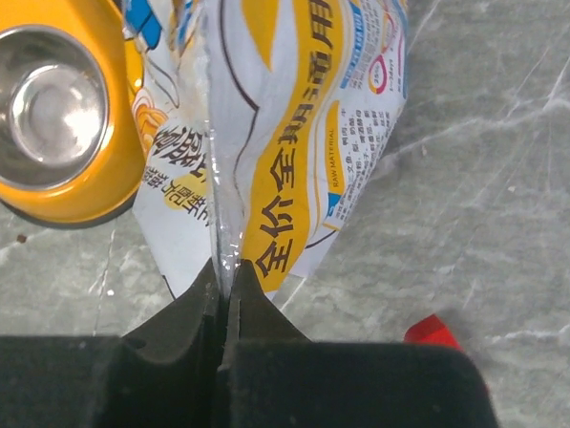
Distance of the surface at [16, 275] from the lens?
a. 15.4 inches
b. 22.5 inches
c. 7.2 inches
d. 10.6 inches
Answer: a
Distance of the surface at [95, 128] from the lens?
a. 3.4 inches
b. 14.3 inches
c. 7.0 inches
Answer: b
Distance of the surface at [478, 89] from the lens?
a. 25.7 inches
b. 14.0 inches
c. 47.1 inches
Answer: b
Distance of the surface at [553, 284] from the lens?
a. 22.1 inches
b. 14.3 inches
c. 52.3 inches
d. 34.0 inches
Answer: b
